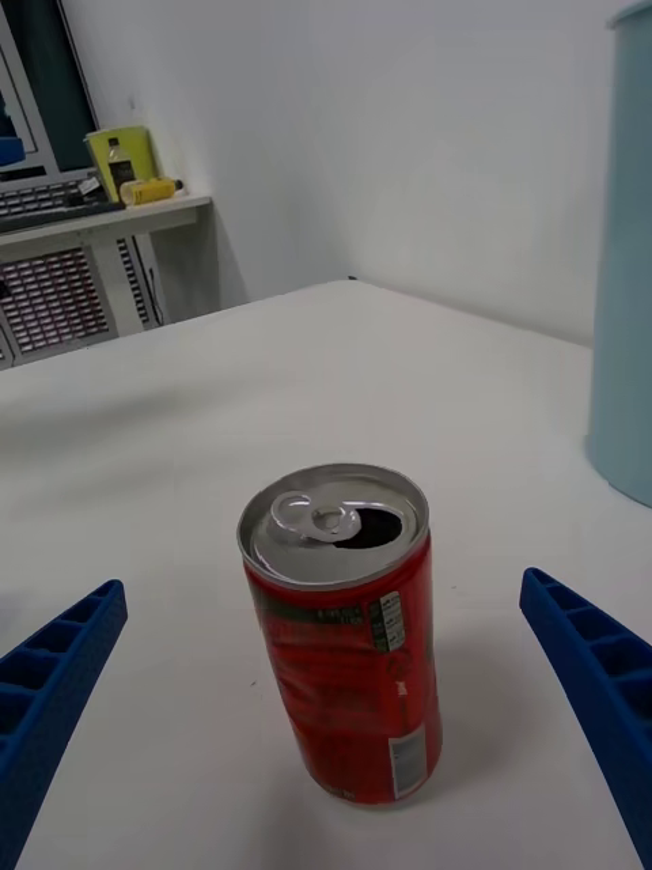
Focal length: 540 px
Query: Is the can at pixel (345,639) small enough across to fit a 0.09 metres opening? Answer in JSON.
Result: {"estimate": true}
